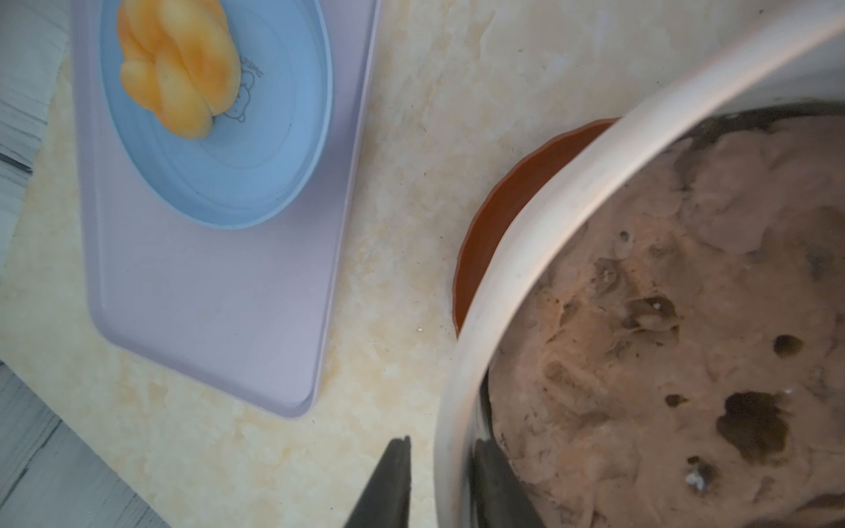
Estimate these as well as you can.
Q1. How far should I advance the hand so its fingertips are level with the lilac tray located at (212, 301)? Give it in mm. Roughly is fine.
A1. 171 millimeters along the approach axis.

Q2. What's the left-right, up-down, front-back correction to get the jaws on the blue plate located at (227, 178)? Give it in mm. Roughly is fine.
A2. It's 162 millimeters left, 46 millimeters up and 181 millimeters forward.

Q3. Tell me if the lilac tray located at (212, 301) is further right than the fingers.
A3. no

